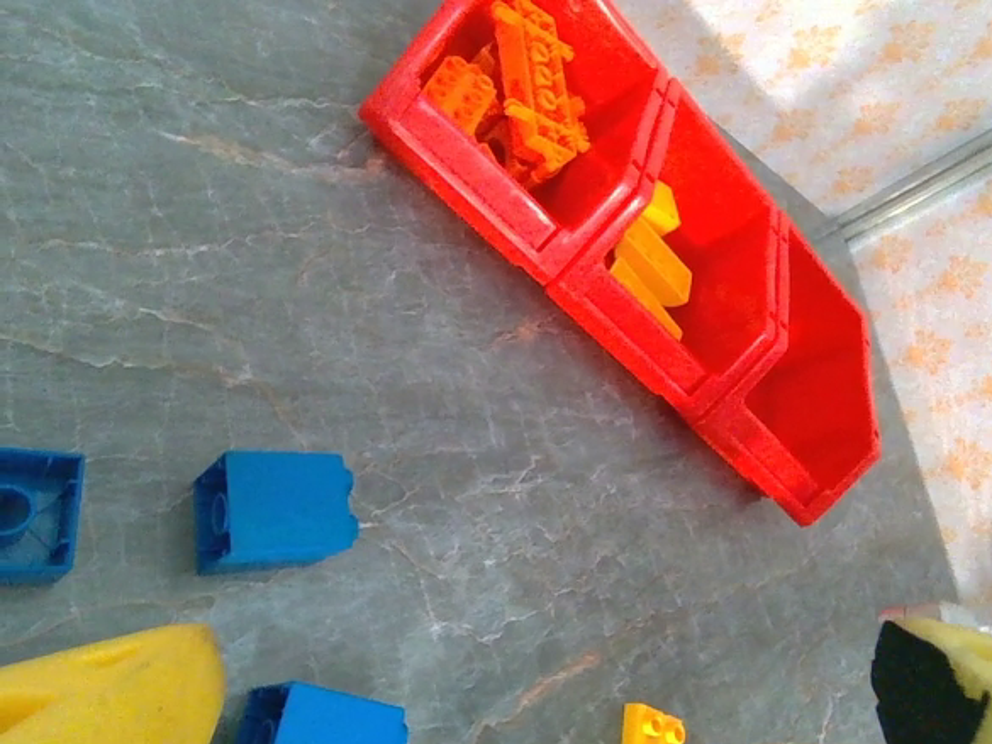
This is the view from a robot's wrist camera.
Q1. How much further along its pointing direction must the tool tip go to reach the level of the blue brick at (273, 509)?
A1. 9.8 centimeters along the approach axis.

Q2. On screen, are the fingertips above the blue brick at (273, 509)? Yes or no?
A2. No.

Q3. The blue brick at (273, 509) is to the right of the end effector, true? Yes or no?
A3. no

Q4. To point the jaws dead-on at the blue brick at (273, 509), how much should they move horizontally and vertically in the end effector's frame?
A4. It's 8.2 centimeters to the left and 4.3 centimeters down.

